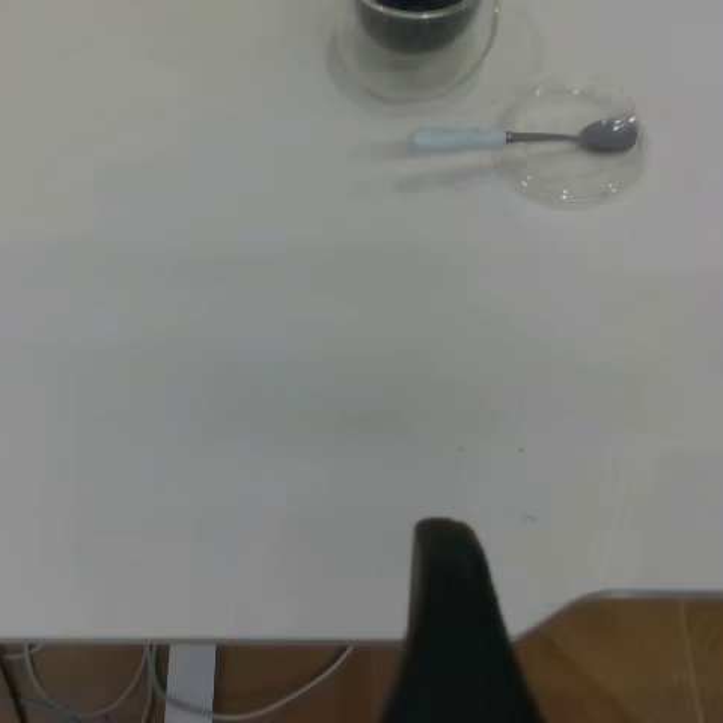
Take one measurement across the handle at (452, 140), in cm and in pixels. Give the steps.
Physical span: about 5.9 cm
Opposite edges: (410, 140), (506, 140)
Span in the image = 506 - 410 = 96 px
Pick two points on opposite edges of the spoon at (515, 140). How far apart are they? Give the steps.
Physical span: about 13.4 cm
Opposite edges: (412, 147), (639, 133)
Span in the image = sqrt((639 - 412)^2 + (147 - 133)^2) = 227 px
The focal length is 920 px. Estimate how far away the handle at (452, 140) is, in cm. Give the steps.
Distance from the camera = focal length * physical span / span in the image = 920 * 5.9 / 96 = 56.5 cm
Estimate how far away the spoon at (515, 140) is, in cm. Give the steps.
Distance from the camera = focal length * physical span / span in the image = 920 * 13.4 / 227 = 54.3 cm
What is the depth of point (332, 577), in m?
0.456
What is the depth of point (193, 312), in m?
0.526
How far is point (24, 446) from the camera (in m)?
0.495
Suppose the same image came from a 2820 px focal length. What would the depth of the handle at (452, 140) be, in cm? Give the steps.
Distance from the camera = focal length * physical span / span in the image = 2820 * 5.9 / 96 = 173.3 cm
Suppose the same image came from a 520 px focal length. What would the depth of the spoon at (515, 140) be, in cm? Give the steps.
Distance from the camera = focal length * physical span / span in the image = 520 * 13.4 / 227 = 30.7 cm
